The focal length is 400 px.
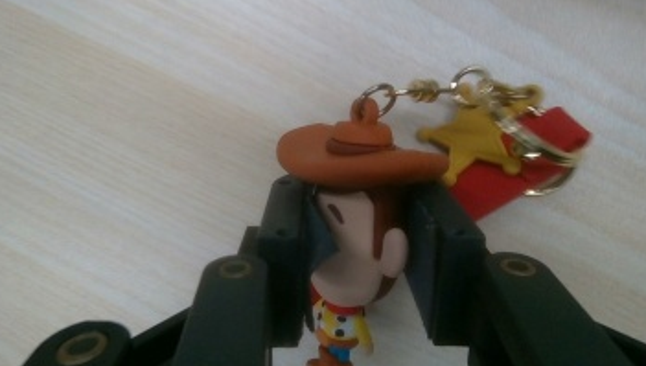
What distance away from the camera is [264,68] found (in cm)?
12.7

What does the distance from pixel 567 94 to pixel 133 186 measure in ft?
0.46

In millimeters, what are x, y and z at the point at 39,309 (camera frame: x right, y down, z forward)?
(-104, 47, 145)

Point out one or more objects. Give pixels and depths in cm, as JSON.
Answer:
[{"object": "cowboy figure keychain", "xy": [352, 223], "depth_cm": 8.8}]

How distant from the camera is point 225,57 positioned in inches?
5.04

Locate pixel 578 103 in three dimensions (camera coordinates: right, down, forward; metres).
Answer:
(0.076, -0.023, 0.118)

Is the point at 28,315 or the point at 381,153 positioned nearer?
the point at 381,153

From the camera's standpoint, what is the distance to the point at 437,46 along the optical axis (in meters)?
0.12

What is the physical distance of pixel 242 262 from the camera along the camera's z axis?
71mm

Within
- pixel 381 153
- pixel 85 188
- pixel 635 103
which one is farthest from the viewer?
pixel 85 188

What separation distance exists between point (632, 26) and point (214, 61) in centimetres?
12.5

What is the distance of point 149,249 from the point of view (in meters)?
0.14

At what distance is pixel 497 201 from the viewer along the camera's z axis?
0.12m

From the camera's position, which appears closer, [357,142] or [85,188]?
[357,142]

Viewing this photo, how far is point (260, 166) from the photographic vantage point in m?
0.13

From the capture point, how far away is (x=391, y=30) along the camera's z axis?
122mm

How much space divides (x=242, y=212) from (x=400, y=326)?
64 millimetres

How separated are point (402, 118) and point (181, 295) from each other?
95mm
